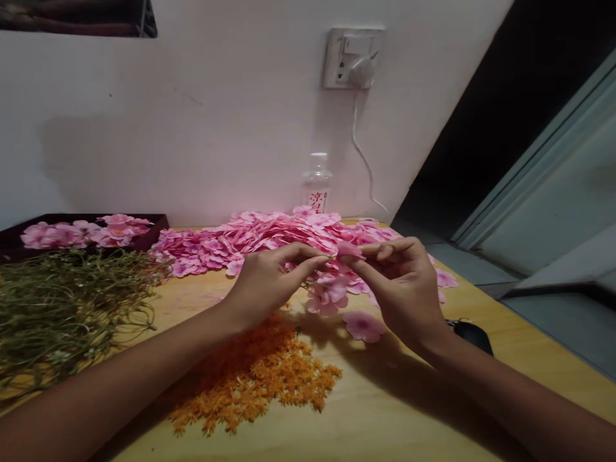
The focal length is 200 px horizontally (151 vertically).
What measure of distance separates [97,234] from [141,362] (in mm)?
391

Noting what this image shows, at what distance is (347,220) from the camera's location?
57.4cm

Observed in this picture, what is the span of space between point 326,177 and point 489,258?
1553 millimetres

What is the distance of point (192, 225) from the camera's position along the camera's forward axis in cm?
47.8

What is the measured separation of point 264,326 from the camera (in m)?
0.25

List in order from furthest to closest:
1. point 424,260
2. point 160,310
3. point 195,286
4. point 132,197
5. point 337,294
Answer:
point 132,197
point 195,286
point 160,310
point 337,294
point 424,260

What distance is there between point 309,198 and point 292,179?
0.277 ft

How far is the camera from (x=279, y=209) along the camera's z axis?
1.674ft

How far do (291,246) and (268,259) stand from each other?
30 mm

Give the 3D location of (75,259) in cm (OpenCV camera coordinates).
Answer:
(-36.4, 5.9, 26.0)

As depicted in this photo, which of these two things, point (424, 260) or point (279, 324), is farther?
point (279, 324)

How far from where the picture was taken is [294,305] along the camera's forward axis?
0.30 metres

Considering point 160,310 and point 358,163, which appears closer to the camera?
point 160,310

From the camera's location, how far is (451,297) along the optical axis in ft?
1.11

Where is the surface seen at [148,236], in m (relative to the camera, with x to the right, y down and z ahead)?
(-0.321, 0.014, 0.361)

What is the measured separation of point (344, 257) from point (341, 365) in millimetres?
163

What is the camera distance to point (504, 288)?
1.37m

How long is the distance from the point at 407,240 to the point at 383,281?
0.05m

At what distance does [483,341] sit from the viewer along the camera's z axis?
272 millimetres

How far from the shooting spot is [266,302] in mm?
170

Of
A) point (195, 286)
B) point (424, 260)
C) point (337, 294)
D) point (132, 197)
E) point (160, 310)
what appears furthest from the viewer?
point (132, 197)

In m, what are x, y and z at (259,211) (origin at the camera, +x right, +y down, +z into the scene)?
(-0.125, -0.064, 0.501)
